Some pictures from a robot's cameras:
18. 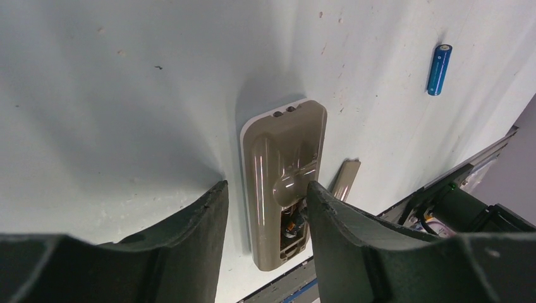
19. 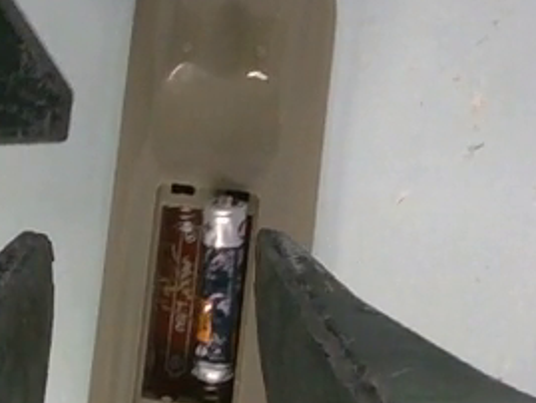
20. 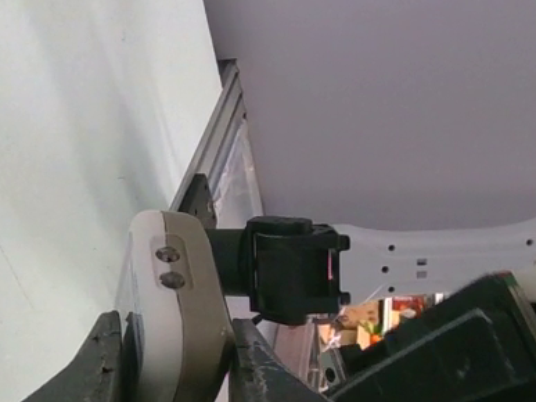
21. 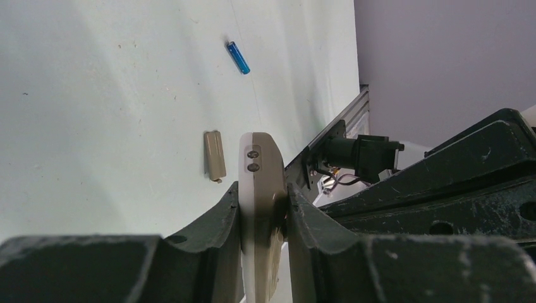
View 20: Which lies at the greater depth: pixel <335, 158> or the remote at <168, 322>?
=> pixel <335, 158>
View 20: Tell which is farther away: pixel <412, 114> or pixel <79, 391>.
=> pixel <412, 114>
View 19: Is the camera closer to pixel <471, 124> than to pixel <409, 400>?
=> no
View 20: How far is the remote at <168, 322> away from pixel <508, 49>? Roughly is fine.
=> about 684mm
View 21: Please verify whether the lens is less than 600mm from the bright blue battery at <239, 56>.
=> yes
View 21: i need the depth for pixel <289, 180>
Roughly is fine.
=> about 474mm
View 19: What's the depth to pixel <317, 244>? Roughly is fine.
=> about 219mm
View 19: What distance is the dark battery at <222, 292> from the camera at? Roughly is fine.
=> about 199mm
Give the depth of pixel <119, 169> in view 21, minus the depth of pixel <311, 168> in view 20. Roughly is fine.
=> -604mm
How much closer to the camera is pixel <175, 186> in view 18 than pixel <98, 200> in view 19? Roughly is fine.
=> 91mm
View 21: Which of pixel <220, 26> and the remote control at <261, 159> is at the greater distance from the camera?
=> pixel <220, 26>
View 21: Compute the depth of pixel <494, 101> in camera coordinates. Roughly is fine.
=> about 621mm
